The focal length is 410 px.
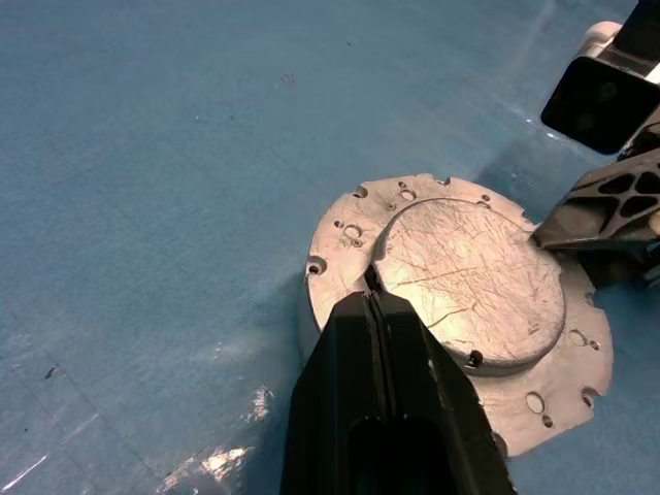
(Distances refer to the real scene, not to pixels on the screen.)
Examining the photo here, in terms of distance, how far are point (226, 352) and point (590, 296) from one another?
0.12m

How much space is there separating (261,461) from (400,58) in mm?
268

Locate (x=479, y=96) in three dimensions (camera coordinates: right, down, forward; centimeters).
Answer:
(10.4, -10.8, 28.2)

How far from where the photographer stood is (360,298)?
9.2cm

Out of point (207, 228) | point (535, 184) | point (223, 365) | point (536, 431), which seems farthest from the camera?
point (535, 184)

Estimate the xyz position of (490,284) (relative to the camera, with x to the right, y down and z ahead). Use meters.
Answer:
(0.043, 0.009, 0.110)

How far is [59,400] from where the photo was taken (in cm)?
11.5

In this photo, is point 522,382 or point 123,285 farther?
point 123,285

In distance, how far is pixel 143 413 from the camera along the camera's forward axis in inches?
4.68

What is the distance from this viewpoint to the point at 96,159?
0.17m

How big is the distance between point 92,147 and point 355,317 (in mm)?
152

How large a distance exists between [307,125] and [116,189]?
98mm

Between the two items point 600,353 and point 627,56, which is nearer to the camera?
point 600,353

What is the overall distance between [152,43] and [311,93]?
94 mm

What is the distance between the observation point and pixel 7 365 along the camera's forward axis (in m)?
0.12

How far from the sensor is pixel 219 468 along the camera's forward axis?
0.377 ft

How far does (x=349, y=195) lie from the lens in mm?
128

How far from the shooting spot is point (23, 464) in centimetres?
10.5

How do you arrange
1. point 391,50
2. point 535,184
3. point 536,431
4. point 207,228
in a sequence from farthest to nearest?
point 391,50 > point 535,184 > point 207,228 > point 536,431

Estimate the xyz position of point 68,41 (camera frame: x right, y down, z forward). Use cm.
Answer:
(-14.0, -11.2, 21.3)

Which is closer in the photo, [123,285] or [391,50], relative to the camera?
[123,285]

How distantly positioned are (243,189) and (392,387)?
0.13 metres

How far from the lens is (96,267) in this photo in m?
0.14
